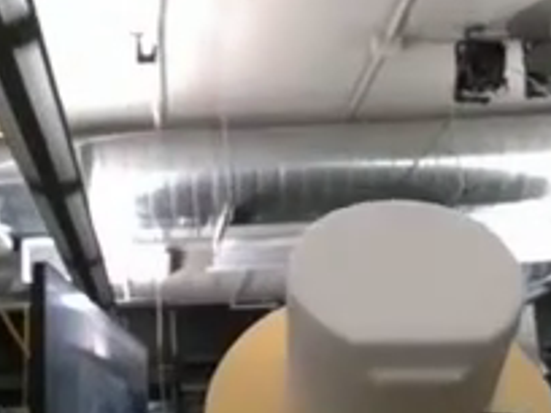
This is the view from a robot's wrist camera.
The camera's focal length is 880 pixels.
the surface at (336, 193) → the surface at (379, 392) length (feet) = 13.4
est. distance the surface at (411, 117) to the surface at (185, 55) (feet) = 3.9
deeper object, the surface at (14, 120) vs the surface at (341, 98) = surface at (341, 98)
